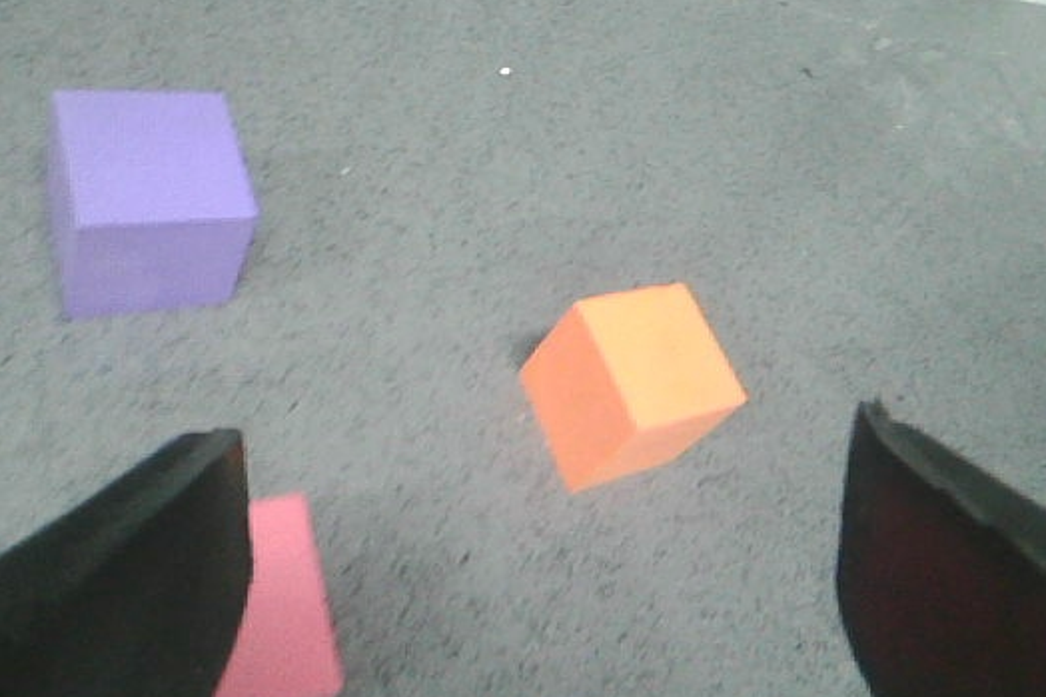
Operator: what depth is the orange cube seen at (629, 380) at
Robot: 38.1 cm
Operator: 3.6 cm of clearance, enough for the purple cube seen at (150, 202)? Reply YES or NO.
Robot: NO
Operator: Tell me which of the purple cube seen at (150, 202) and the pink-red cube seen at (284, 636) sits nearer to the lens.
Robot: the pink-red cube
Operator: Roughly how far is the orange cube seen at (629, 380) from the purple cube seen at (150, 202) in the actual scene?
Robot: 18.8 cm
